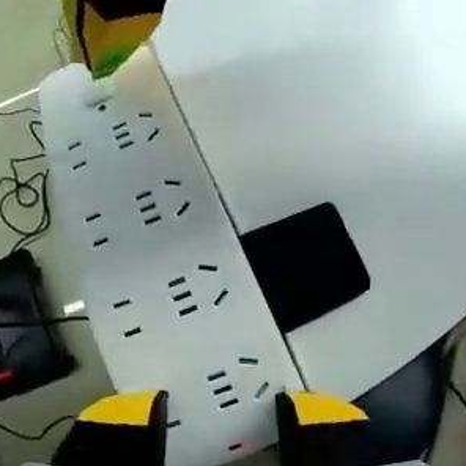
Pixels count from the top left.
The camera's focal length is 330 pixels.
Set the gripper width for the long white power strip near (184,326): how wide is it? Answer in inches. 2.8 inches wide.
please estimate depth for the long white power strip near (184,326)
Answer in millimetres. The depth is 130 millimetres.
